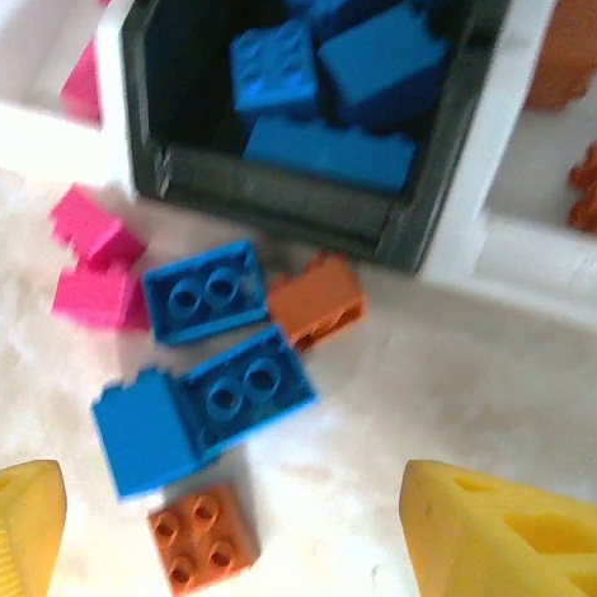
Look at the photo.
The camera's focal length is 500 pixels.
Input: Suppose the magenta brick at <98, 299> was accidentally set down in the small orange-brown plastic brick at <315, 304>'s spot. To return it, should it go left or right in this view? Return JSON.
Output: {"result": "left"}
Input: Suppose the picture is rotated 360 degrees. Which side of the gripper would the magenta brick at <98, 299> then be on, right or left? Return JSON.
Output: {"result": "left"}
Input: If you stood behind the camera looking the way it points, which hand would be on the side of the black tray at <167, 32>: left or right? Return JSON.
Output: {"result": "left"}
Input: If you had to point to where the pink lego at <95, 234> isn't, would you point left or right of centre? Return JSON.
Output: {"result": "right"}
